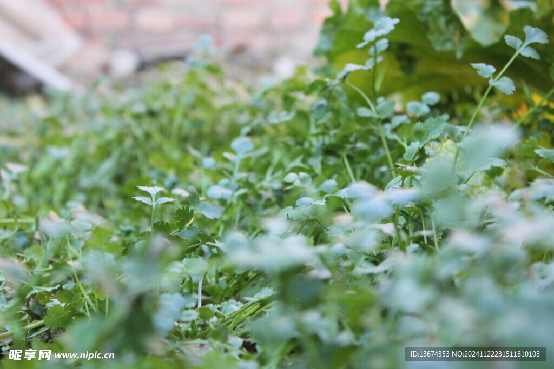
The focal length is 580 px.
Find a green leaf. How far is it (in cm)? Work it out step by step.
Location: (379, 29)
Opposite edges: (357, 46), (397, 18)
Apparent size = √((397 - 357)² + (46 - 18)²) = 49 px
True size ≈ 3.4 cm
Distance = focal length × true size / apparent size = 580 × 3.4 / 49 = 40.2 cm
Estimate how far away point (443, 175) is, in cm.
27.5
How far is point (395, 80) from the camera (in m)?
0.55
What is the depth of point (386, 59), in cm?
54.4
